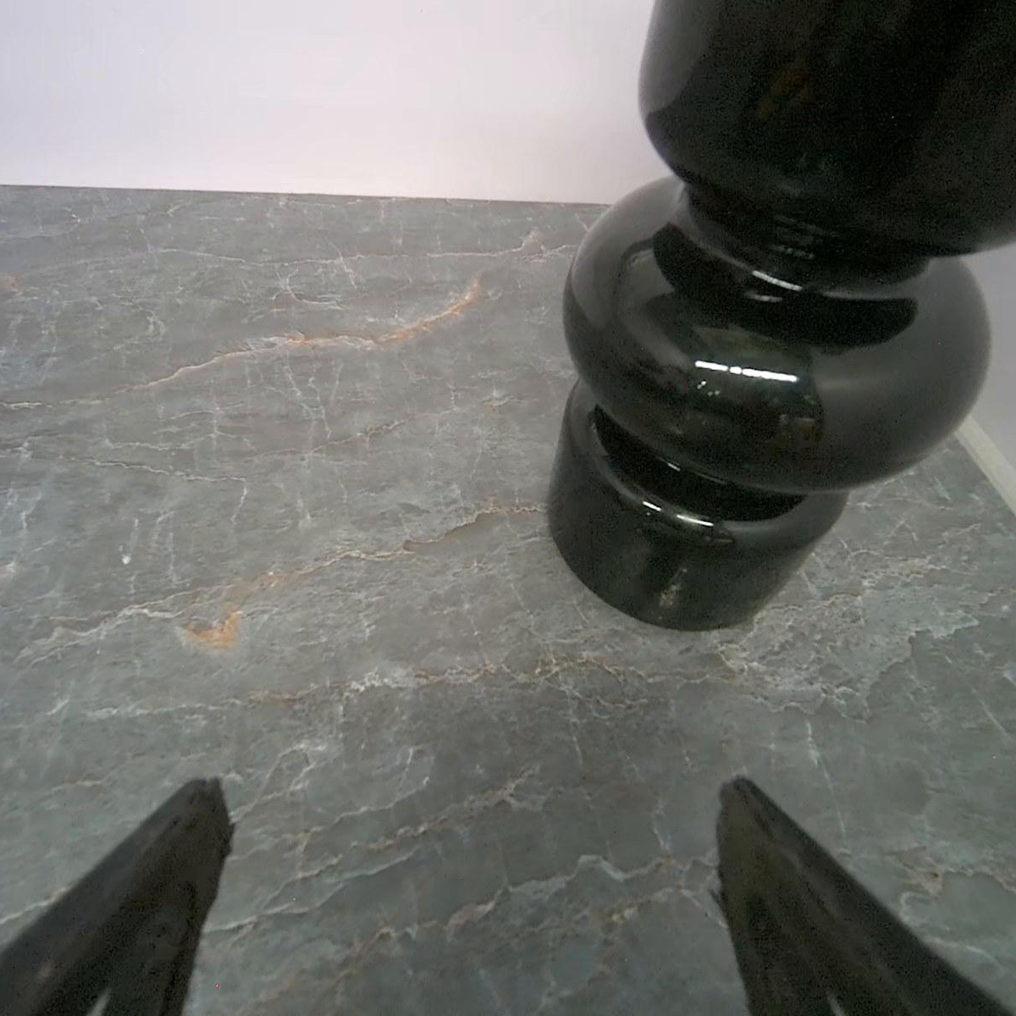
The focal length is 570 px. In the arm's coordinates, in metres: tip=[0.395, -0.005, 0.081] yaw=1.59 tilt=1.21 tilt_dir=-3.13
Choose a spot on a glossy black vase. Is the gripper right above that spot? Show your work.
Glossy black vase: at (763, 378)
Going straight down, the gripper lands at: (460, 899)
Error right in the picture ≈ 0.064 m
Error up in the picture ≈ 0.075 m
Picture right, in the arm's axes = (cos(yaw), sin(yaw)) = (cos(1.59), sin(1.59)) = (-0.019, 1.000)
Picture up, in the arm's axes = (-sin(yaw), cos(yaw)) = (-1.000, -0.019)
Move = error right × picture right + error up × picture up = 0.064 × (-0.019, 1.000) + 0.075 × (-1.000, -0.019) = (-0.076, 0.063) m
Goal = tip + move = (0.395, -0.005) + (-0.076, 0.063) = (0.319, 0.058) m
Length of the move = √((-0.076)² + 0.063²) = 0.099 m
Lined up (within 0.02 m)? 0.099 ≥ 0.02, so no
